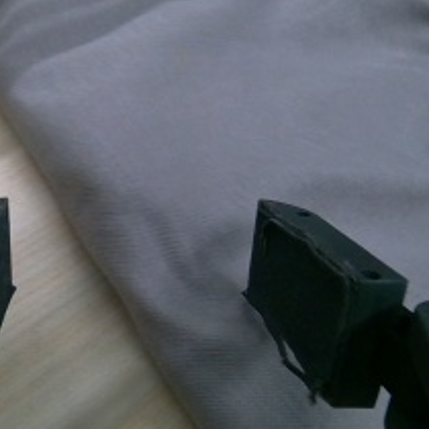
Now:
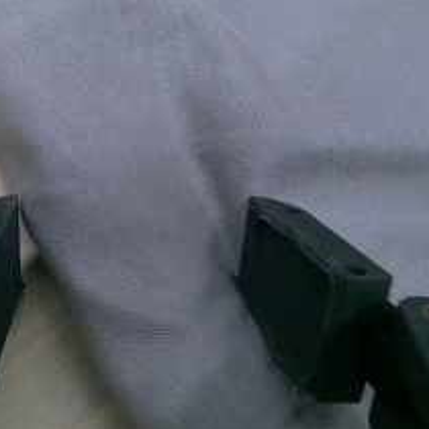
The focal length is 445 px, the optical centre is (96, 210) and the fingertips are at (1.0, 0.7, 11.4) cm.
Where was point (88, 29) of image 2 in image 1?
[140, 89]
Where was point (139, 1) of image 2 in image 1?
[177, 65]
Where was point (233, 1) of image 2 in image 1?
[252, 58]
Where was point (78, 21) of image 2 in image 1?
[131, 82]
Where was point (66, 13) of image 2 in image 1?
[121, 75]
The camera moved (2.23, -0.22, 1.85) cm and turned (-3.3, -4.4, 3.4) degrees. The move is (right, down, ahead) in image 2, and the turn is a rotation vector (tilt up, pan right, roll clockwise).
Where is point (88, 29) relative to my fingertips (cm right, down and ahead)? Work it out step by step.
In image 1: (140, 89)
Lens distortion: small
Without the rotation = (140, 89) rotated by (3.3, 4.4, -3.4) degrees = (168, 56)
Disparity in x = 168 − 88 = 80 px
Pixels from centre = 168 − 96 = 72 px
Depth = (focal length × move right − pixels from centre × move ahead) ÷ disparity = (445 × 2.23 − 72 × 1.85) ÷ 80 = (992.35 − 133.2) ÷ 80 = 859.15 ÷ 80 = 10.7 cm
Right of the camera = (x − centre x) × depth ÷ focal length = (88 − 96) × 10.7 ÷ 445 = -0.2 cm
Down from the camera = (y − centre y) × depth ÷ focal length = (29 − 210) × 10.7 ÷ 445 = -4.4 cm
Offset = (right, down, depth) − fingertips = (-0.2, -4.4, 10.7) − (1.0, 0.7, 11.4) = (-1.2, -5.1, -0.7) cm
Between the fingers? no
